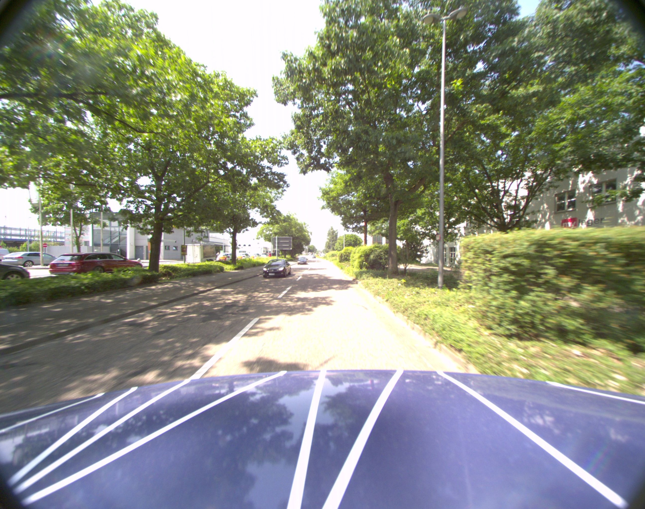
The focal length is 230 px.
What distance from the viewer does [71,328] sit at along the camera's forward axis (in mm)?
5162

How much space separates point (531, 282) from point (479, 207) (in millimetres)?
23689

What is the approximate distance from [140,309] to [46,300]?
2.71 m

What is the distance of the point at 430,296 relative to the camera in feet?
25.1

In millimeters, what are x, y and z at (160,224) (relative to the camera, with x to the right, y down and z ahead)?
(-9264, -1829, 12860)

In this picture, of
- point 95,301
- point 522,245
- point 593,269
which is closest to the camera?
point 593,269

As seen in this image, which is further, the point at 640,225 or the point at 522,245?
the point at 640,225

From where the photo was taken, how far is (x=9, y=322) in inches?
215

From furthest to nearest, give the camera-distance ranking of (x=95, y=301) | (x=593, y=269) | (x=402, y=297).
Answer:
(x=95, y=301)
(x=402, y=297)
(x=593, y=269)

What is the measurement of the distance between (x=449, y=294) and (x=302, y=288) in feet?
21.6

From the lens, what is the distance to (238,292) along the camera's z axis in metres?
10.8

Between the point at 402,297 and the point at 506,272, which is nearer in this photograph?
the point at 506,272

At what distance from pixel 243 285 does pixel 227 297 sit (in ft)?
12.1

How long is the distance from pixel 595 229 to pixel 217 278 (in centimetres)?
3232

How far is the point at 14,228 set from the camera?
48.3 m

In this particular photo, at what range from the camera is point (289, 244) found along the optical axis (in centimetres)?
4307

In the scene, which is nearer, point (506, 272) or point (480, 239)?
point (506, 272)

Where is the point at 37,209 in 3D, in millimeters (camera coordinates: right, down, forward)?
(-25507, -4254, 20219)

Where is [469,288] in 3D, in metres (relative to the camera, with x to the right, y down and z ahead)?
(2.37, 0.52, 3.69)

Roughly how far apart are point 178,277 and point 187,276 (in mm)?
619

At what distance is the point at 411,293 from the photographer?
7787 millimetres

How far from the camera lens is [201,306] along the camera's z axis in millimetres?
7918

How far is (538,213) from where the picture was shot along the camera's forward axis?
84.8 feet
